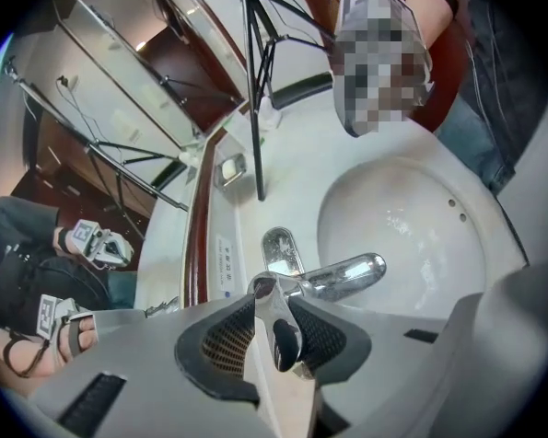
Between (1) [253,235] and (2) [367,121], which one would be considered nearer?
(2) [367,121]

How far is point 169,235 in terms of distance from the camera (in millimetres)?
458

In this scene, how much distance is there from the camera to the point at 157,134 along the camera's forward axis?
1.576 feet

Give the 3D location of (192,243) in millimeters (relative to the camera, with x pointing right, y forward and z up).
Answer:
(-118, 181, -35)

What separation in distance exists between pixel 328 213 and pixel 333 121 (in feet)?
1.153

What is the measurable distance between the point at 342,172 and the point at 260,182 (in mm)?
190

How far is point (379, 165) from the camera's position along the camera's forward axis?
0.267 meters

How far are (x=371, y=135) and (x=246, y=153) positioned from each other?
1.294 ft

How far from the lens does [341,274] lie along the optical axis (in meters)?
0.127

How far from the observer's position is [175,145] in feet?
1.805

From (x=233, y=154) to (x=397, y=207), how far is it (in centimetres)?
47.4

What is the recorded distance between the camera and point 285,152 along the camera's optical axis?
40.3cm

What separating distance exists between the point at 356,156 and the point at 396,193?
0.127 meters

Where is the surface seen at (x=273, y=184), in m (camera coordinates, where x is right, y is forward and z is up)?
(-0.002, 0.354, 0.090)

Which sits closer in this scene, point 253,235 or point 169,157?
point 253,235

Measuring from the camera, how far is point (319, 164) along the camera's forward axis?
0.328 m

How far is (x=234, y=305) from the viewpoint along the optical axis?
0.080m

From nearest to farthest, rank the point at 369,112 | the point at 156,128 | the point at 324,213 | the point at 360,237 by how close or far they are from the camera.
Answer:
the point at 369,112
the point at 360,237
the point at 324,213
the point at 156,128

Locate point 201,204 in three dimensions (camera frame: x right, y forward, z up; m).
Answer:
(-0.131, 0.232, 0.026)

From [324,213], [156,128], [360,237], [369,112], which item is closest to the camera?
[369,112]

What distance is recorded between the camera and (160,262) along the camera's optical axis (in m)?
0.409

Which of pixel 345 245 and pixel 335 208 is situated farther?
pixel 335 208

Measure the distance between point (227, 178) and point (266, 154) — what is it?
200mm
